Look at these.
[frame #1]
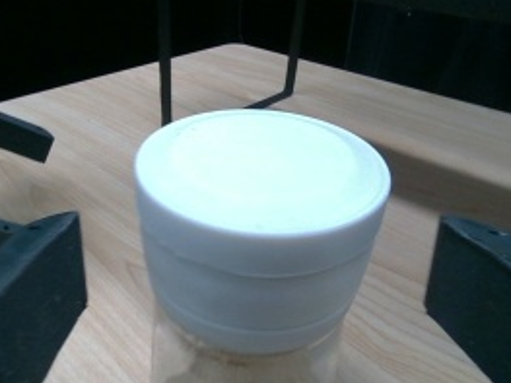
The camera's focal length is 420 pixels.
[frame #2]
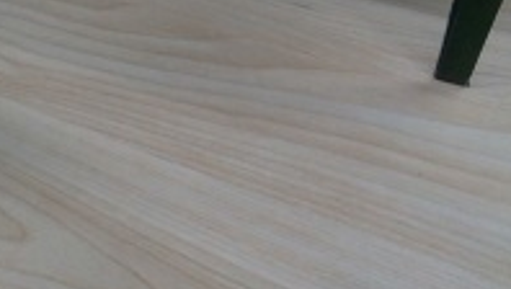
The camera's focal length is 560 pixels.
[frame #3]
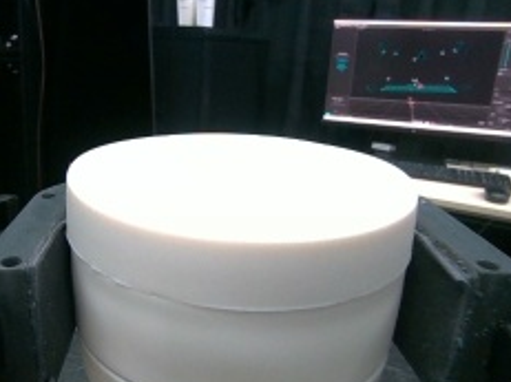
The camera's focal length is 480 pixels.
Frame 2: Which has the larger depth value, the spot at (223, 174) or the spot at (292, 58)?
The spot at (292, 58)

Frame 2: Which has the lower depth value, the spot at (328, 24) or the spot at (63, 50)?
The spot at (63, 50)

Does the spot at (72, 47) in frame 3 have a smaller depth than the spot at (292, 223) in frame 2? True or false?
False

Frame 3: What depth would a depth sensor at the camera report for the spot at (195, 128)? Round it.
164 centimeters

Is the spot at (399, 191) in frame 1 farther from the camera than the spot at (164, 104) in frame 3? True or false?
False

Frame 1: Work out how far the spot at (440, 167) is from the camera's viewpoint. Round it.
28 centimeters

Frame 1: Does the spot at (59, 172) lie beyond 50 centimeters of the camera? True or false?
False

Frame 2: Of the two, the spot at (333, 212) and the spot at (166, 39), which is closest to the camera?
The spot at (333, 212)

